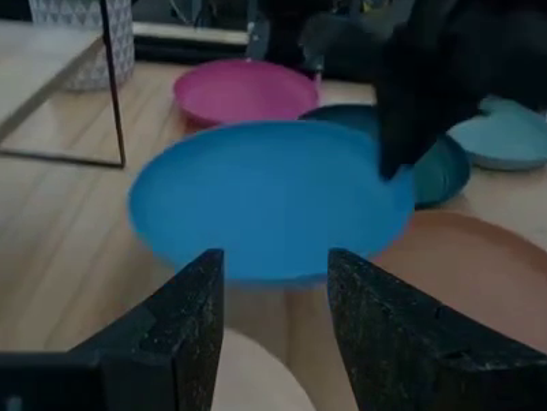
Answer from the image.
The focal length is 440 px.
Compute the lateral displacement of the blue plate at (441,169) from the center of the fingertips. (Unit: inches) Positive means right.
8.1

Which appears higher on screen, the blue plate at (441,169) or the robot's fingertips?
the blue plate at (441,169)

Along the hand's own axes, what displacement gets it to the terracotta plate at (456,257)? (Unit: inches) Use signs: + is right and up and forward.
(7.0, -5.1, 9.9)

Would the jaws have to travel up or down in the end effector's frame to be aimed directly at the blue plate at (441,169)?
down

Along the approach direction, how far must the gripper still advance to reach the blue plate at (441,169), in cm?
36.6

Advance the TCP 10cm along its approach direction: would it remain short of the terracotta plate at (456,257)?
yes

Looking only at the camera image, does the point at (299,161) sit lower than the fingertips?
no

